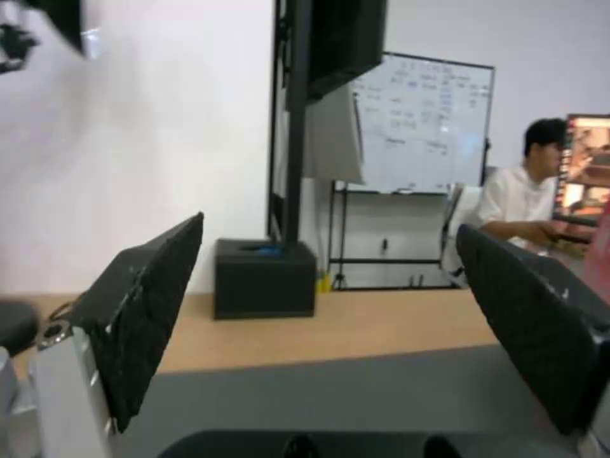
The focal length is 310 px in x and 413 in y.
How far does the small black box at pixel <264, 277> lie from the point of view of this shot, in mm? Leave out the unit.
598

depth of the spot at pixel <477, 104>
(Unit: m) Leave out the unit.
2.965

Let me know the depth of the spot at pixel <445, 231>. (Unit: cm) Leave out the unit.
220.4

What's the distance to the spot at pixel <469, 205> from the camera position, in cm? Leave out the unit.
213.1

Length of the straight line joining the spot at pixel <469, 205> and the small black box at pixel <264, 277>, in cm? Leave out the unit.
197.2

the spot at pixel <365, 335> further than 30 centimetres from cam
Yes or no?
Yes.

